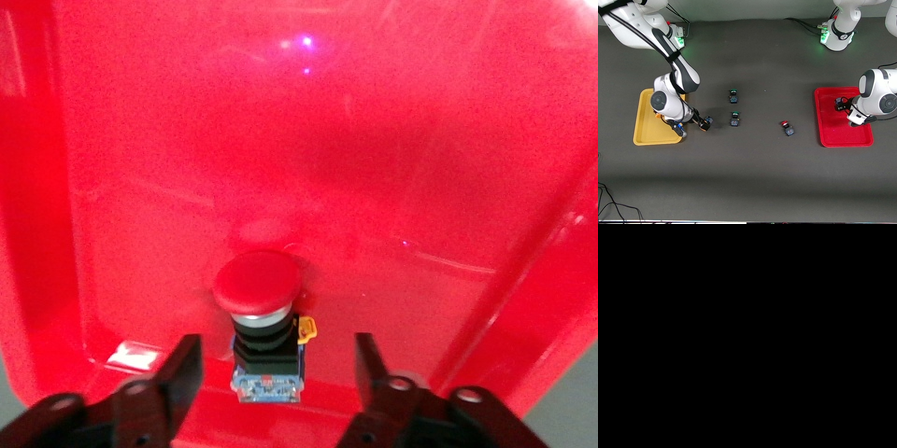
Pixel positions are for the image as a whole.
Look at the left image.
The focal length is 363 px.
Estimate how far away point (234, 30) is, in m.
0.13
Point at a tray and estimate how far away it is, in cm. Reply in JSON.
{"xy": [374, 140], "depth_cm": 14.5}
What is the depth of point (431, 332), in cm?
19.6
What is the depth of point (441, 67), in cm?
13.1
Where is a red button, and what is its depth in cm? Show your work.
Location: (263, 285)
Edge pixels: (214, 283), (302, 283)
Size in the image = 302 − 214 = 88 px
Actual size ≈ 4.0 cm
Depth = focal length × actual size / size in the image = 363 × 4.0 / 88 = 16.5 cm
